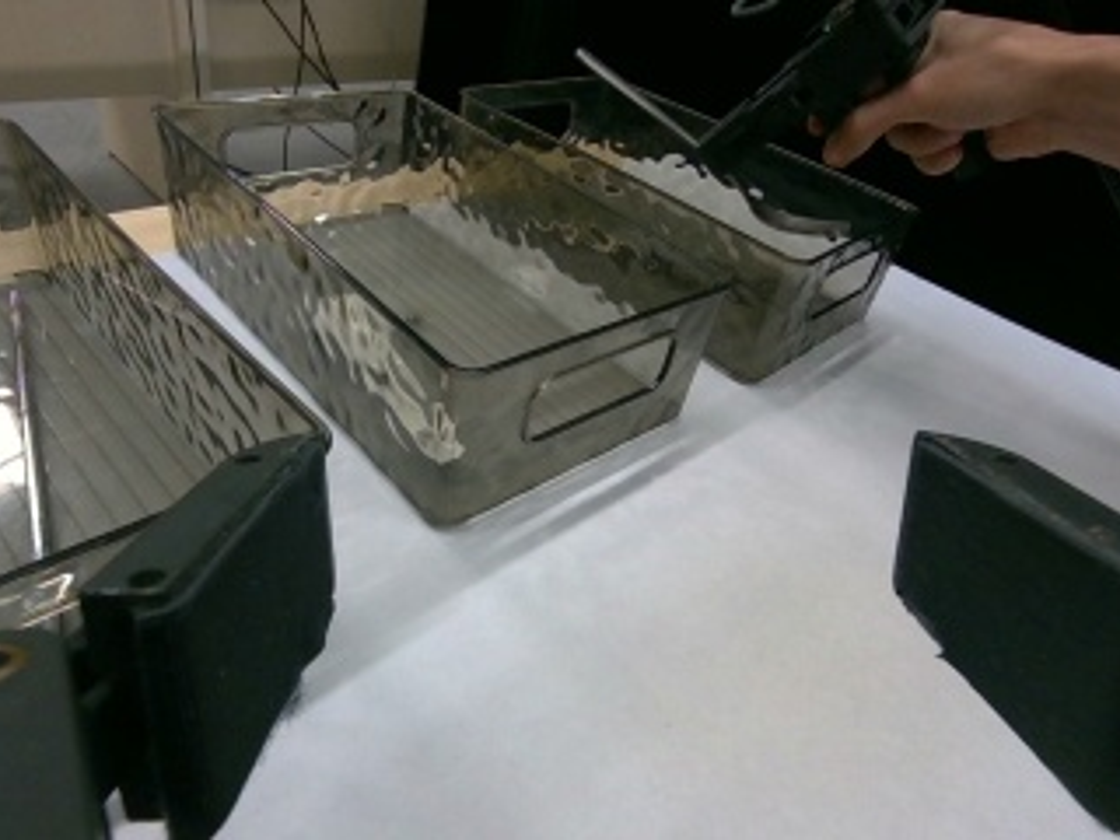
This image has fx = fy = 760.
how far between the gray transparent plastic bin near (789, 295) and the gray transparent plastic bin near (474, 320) Around 16.4 centimeters
